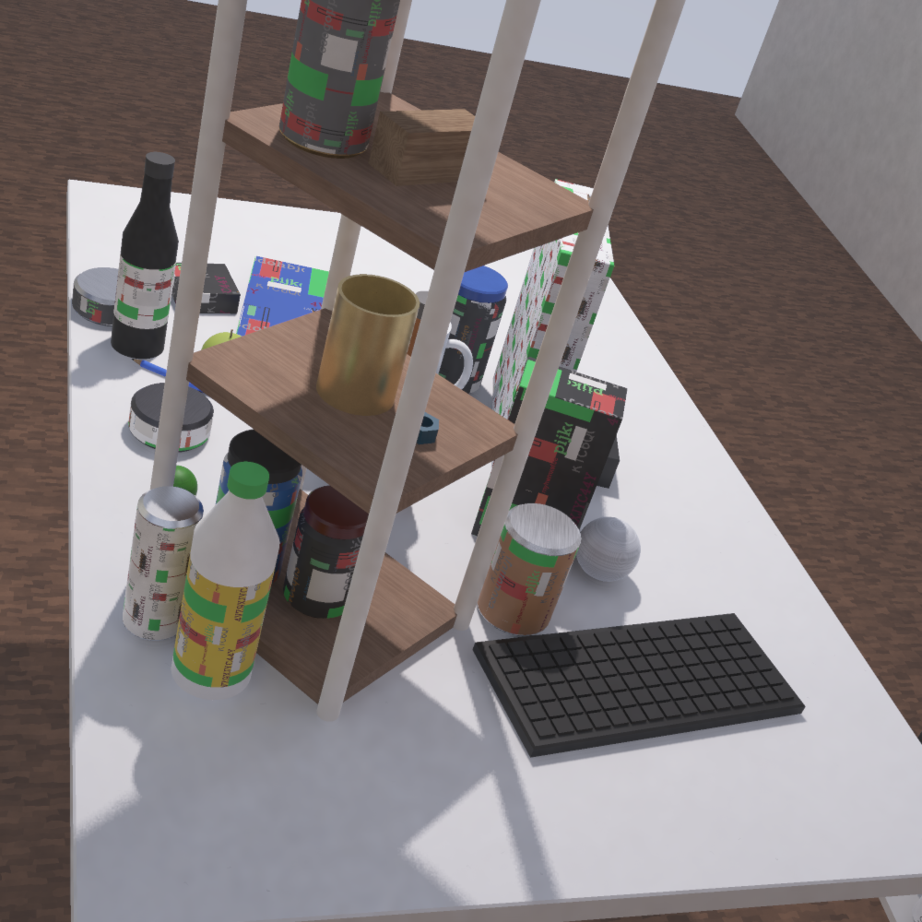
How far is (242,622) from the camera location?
39.51 inches

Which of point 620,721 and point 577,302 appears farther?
point 620,721

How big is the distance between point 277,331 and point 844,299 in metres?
3.761

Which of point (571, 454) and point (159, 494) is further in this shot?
point (571, 454)

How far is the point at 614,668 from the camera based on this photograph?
1.178 metres

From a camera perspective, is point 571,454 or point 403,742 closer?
point 403,742

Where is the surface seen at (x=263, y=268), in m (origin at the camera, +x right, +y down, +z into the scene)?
(-0.257, -0.250, 1.642)

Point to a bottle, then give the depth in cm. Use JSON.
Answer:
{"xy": [147, 265], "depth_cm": 135.9}

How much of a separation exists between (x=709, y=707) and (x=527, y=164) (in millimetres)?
3880

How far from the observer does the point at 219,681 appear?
1.036 metres

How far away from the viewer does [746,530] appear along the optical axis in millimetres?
1453

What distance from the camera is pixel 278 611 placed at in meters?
1.127

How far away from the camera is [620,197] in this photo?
4.765 m

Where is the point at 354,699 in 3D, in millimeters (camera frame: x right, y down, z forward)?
(-92, 206, 1087)

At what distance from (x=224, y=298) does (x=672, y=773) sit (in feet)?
2.608

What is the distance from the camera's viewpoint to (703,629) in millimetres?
1259

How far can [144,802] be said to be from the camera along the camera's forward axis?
94.9cm

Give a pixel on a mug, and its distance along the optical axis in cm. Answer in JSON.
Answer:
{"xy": [367, 344], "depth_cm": 99.2}

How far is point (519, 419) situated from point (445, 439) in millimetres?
70
